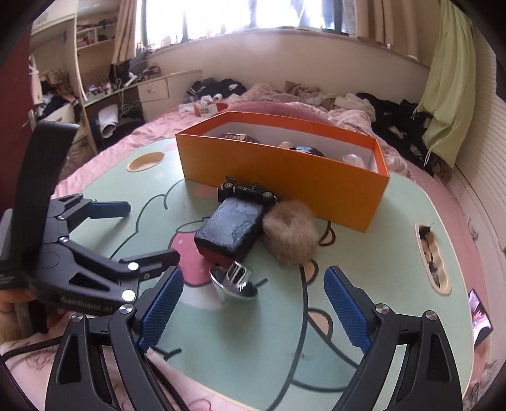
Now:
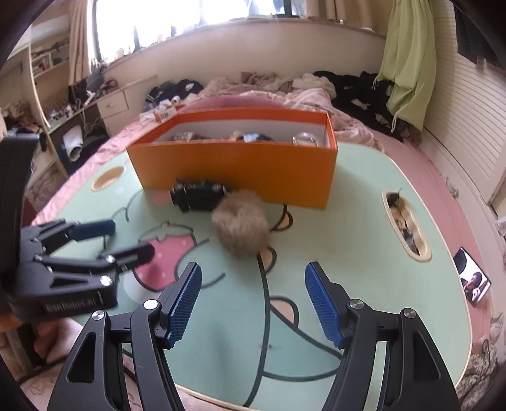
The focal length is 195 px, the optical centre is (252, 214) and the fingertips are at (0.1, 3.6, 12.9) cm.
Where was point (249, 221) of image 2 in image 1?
[302, 232]
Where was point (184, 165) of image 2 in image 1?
[233, 164]
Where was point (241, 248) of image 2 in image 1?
[288, 257]
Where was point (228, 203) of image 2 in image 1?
[280, 210]
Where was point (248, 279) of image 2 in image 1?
[290, 288]
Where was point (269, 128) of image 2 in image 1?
[319, 144]
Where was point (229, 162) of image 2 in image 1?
[280, 170]
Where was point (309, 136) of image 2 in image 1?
[357, 158]
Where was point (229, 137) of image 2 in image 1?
[280, 145]
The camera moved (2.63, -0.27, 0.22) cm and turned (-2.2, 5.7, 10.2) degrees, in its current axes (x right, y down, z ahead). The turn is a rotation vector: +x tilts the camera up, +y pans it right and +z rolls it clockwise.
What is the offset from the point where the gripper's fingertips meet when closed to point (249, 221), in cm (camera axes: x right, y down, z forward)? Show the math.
In image 1: (302, 232)
Lens distortion: small
With the camera's turn undone = (302, 232) rotated by (2.2, -5.7, -10.2) degrees = (283, 217)
Shift in x = 283 − 249 = 34 px
Pixels from centre = 283 − 252 = 31 px
Depth = (focal length × move right − pixels from centre × move ahead) / shift = (195 × 2.63 − 31 × 0.22) / 34 = (512.85 − 6.82) / 34 = 506.03 / 34 = 14.9 cm
Right of the camera = (x − centre x) × depth / focal length = (249 − 252) × 14.9 / 195 = -0.2 cm
Down from the camera = (y − centre y) × depth / focal length = (221 − 214) × 14.9 / 195 = 0.5 cm
Offset = (right, down, depth) − fingertips = (-0.2, 0.5, 14.9) − (0.1, 3.6, 12.9) = (-0.3, -3.1, 2.0) cm
Between the fingers? no
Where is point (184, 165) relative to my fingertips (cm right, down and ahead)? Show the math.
In image 1: (233, 164)
Lens distortion: too large to triangulate
Depth ≈ 19.0 cm
Right of the camera ≈ -7.2 cm
Down from the camera ≈ -5.2 cm
Offset = (right, down, depth) − fingertips = (-7.2, -5.2, 19.0) − (0.1, 3.6, 12.9) = (-7.3, -8.8, 6.1) cm
Between the fingers? no
